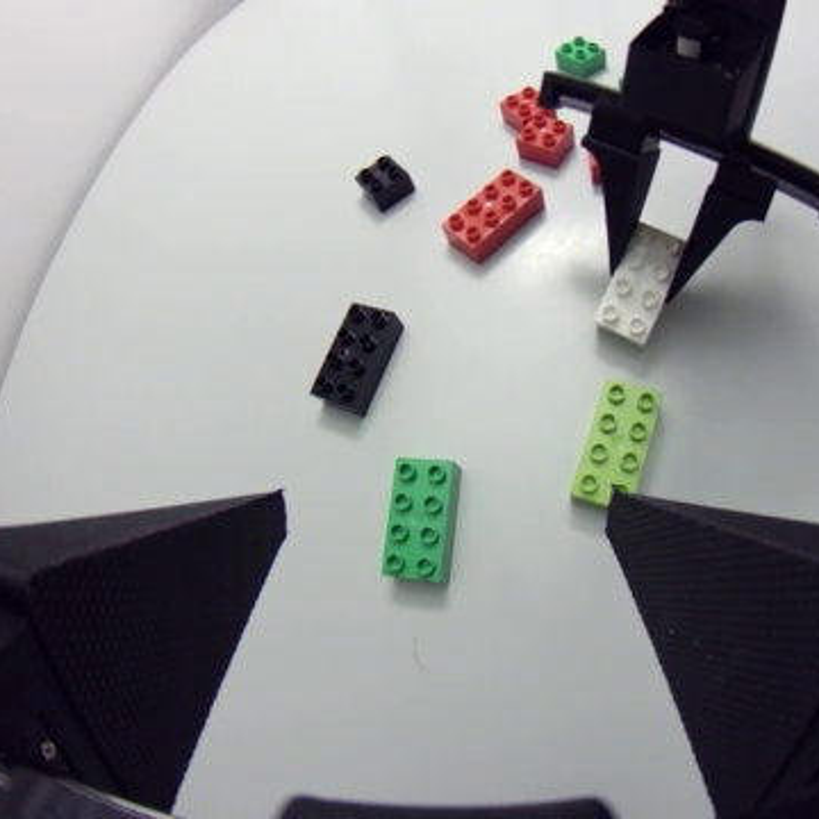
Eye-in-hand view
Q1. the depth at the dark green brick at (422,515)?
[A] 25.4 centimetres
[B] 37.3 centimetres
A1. [A] 25.4 centimetres

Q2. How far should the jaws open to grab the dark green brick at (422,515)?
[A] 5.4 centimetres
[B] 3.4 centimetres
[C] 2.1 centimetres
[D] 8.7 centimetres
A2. [B] 3.4 centimetres

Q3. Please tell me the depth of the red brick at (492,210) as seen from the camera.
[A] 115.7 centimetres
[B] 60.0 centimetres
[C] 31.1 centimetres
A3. [C] 31.1 centimetres

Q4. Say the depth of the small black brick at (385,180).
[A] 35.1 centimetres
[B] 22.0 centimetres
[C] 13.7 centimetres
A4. [A] 35.1 centimetres

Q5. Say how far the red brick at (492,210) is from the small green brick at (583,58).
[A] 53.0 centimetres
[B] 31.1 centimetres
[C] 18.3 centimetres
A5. [C] 18.3 centimetres

